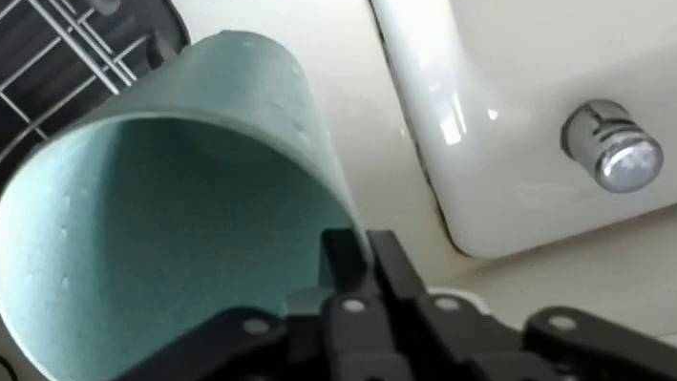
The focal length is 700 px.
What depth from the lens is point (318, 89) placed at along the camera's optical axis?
483mm

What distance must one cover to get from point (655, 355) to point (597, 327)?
0.010 meters

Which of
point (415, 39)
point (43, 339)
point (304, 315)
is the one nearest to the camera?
point (304, 315)

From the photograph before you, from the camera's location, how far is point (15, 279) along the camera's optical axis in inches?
5.97

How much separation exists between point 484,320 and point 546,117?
15.69 inches

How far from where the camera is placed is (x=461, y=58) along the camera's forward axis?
18.78 inches

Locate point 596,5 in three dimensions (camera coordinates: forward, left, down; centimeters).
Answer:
(47.7, -16.1, -11.8)

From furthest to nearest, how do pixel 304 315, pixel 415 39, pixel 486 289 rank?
pixel 486 289 → pixel 415 39 → pixel 304 315

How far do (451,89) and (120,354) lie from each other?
354mm

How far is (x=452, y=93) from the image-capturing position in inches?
19.21

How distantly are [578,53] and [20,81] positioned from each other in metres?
0.359

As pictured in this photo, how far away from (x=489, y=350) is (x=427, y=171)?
41.7 cm

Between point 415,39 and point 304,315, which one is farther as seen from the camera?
point 415,39

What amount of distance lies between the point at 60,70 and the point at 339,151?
7.93 inches

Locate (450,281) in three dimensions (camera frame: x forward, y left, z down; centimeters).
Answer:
(56.3, -8.5, 7.1)

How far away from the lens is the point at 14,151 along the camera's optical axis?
1.408 feet

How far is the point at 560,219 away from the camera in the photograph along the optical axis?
53.8 centimetres

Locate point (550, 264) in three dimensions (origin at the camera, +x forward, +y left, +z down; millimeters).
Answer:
(539, -152, 54)

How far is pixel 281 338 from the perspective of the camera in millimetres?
118

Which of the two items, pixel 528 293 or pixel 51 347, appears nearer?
pixel 51 347

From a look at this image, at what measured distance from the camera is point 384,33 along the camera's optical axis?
1.524 ft

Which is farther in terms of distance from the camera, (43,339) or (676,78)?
(676,78)

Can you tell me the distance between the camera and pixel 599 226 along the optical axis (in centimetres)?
54.3
